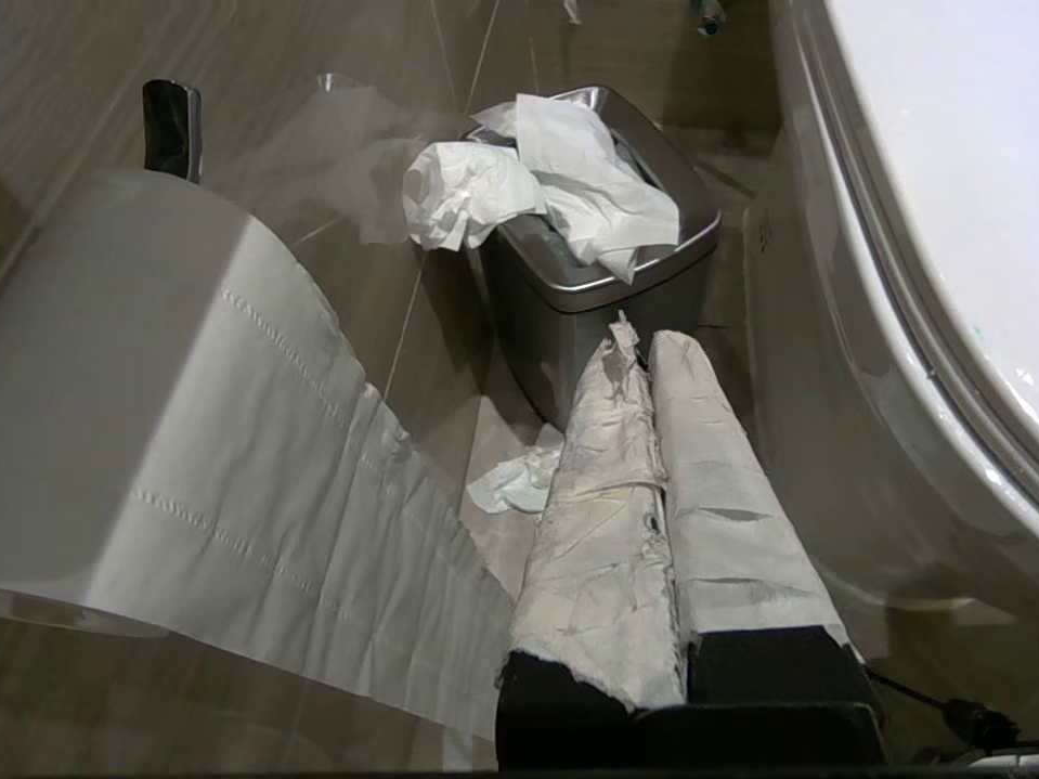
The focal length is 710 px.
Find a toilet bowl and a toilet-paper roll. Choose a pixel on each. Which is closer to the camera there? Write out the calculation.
Toilet bowl: at (1007, 225), depth ≈ 36.8 cm
Toilet-paper roll: at (159, 472), depth ≈ 15.3 cm
Comparison: 15.3 < 36.8
Closer to the camera: toilet-paper roll
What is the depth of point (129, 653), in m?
0.281
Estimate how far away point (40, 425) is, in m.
0.144
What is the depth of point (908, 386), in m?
0.375
